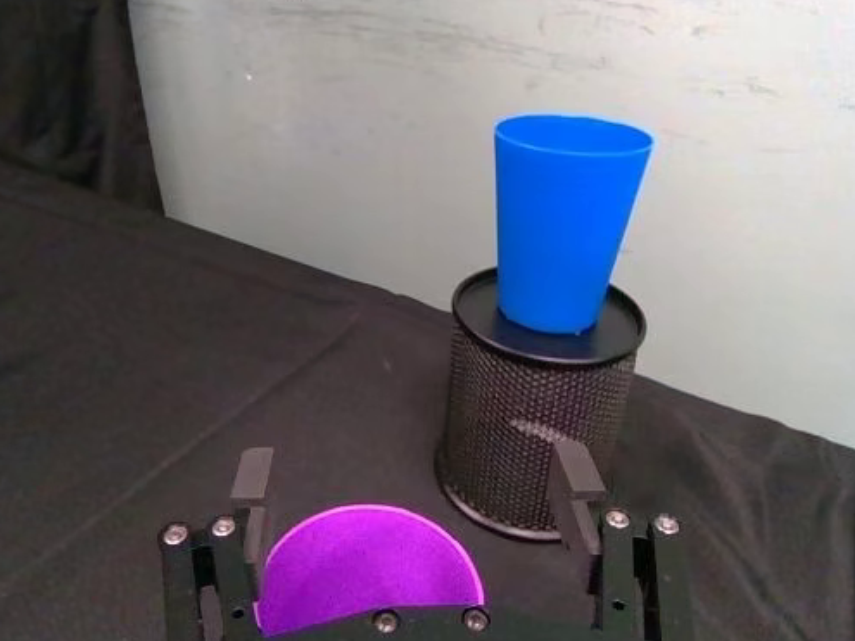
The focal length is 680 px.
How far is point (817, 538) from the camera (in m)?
0.311
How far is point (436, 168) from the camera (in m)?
0.800
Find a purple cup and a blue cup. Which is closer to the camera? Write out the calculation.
Purple cup: at (368, 569), depth ≈ 21.4 cm
Blue cup: at (563, 220), depth ≈ 26.2 cm
Compare the depths: 21.4 < 26.2
Closer to the camera: purple cup
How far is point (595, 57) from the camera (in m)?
0.662
